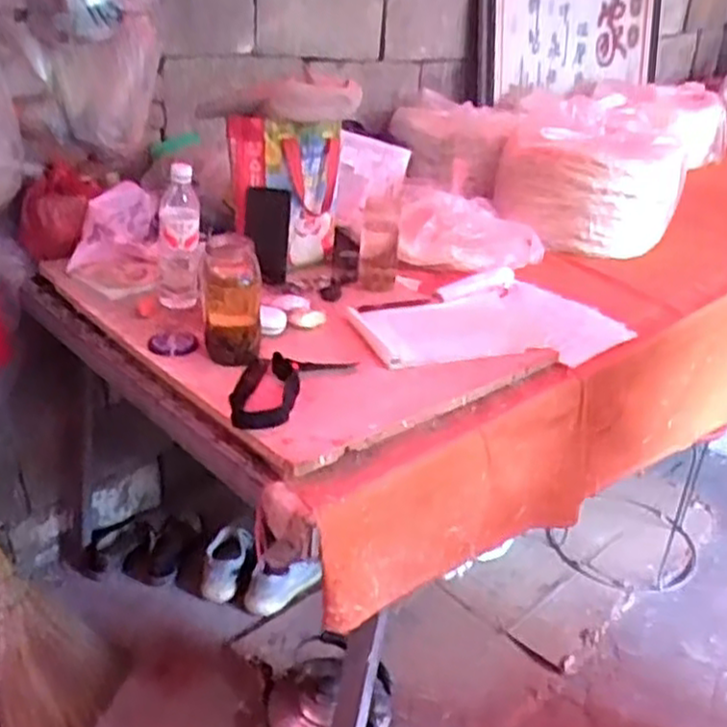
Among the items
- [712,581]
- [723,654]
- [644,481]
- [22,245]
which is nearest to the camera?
[22,245]

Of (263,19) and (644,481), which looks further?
(644,481)

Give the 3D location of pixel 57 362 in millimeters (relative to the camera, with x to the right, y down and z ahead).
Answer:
(-712, -3, 1783)

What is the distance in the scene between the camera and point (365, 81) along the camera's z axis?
6.100 ft

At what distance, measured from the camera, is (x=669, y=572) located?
2056 mm

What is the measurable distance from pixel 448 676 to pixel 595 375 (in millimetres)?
809

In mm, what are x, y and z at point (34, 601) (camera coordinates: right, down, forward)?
(-676, 489, 1576)

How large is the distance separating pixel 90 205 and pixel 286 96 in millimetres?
425

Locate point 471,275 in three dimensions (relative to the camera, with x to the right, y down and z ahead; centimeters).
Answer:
(21.1, -17.2, 149.6)

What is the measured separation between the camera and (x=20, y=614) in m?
1.560

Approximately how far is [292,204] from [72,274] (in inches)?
15.90

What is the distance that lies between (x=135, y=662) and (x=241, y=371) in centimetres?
96.7

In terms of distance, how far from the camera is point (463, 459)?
1.047 metres

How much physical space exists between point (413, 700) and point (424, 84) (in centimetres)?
148.3

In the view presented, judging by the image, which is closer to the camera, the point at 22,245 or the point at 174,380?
the point at 174,380

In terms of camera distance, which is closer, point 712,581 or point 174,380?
point 174,380

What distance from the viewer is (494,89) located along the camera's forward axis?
83.25 inches

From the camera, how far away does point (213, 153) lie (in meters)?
1.558

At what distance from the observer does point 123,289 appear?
1.325m

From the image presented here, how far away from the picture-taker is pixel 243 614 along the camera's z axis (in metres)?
1.808

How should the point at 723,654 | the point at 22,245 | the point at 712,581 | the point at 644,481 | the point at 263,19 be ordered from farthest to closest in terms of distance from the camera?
the point at 644,481, the point at 712,581, the point at 723,654, the point at 263,19, the point at 22,245

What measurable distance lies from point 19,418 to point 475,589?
1199 millimetres

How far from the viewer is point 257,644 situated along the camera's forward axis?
1.735m
